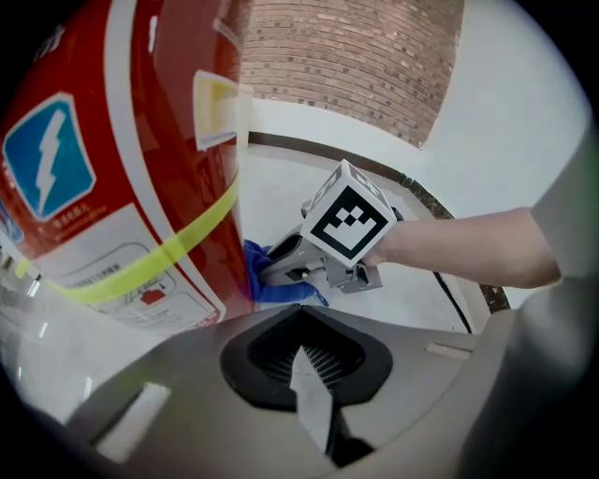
Query: If I drew a straight line from the surface at (408, 204) to the cloth located at (277, 293), how long would it be in millimeters?
Result: about 925 millimeters
Query: If I drew a straight line from the surface at (266, 124) to the surface at (291, 142), how long would it be in millimeters?
Result: about 240 millimeters
Query: If I drew a straight line from the surface at (343, 151) to the surface at (408, 209), how long would it be in millimeters?
Result: about 636 millimeters
